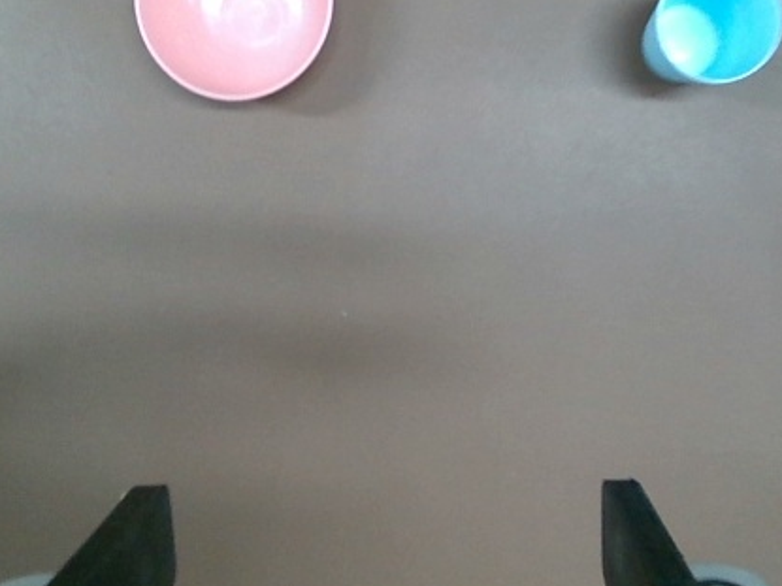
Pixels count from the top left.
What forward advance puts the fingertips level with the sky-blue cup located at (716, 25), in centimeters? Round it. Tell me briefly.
It's 36 centimetres.

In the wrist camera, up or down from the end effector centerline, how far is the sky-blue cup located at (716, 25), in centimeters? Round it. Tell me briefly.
Move 16 centimetres up.

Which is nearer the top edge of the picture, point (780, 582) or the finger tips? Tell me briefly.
The finger tips are nearer the top of the picture than point (780, 582).

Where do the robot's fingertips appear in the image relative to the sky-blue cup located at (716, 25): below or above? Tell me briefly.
In the image, the robot's fingertips are below the sky-blue cup located at (716, 25).

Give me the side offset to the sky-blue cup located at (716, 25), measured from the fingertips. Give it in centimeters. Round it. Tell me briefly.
I'd say 21 centimetres to the right.

